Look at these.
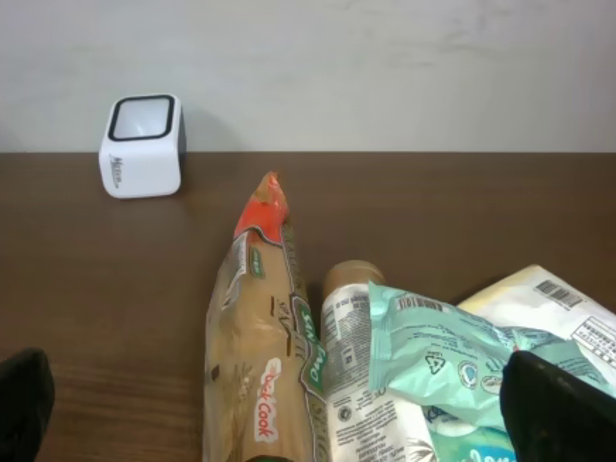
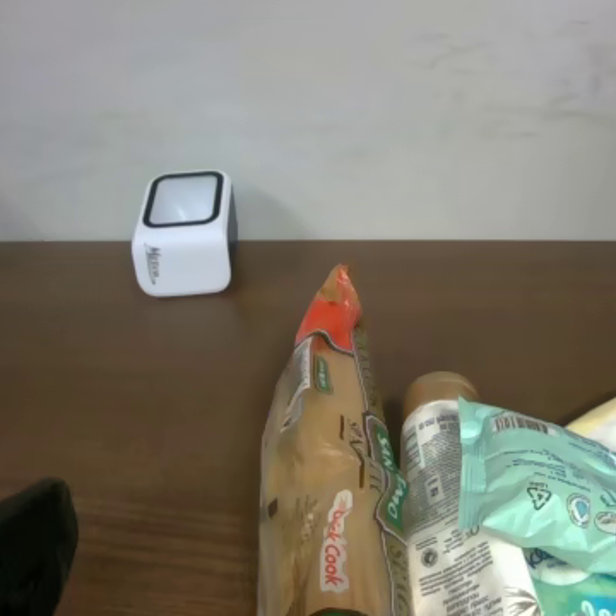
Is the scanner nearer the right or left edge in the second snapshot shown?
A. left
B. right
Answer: A. left
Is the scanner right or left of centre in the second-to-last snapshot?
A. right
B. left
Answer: B. left
